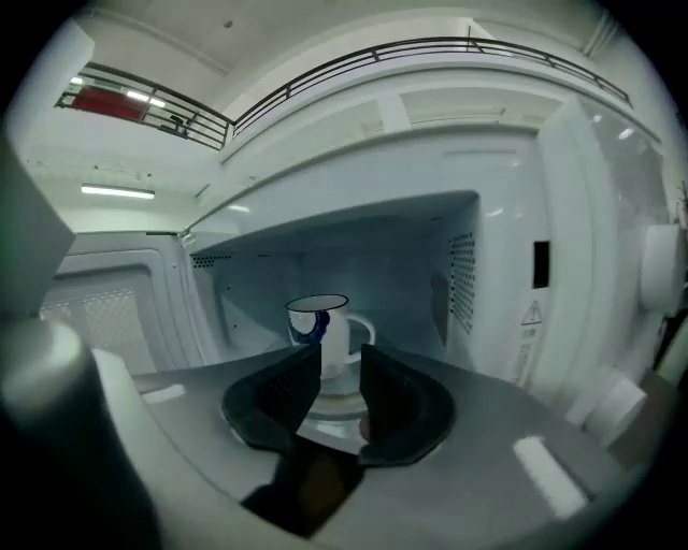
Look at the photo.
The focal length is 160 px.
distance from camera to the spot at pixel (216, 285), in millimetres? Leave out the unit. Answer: 194
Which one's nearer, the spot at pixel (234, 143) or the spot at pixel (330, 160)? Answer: spot at pixel (330, 160)
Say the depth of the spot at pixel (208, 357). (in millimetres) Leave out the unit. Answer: 161
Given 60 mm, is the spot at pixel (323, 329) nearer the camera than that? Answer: No.
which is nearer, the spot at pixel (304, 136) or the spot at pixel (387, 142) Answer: spot at pixel (387, 142)
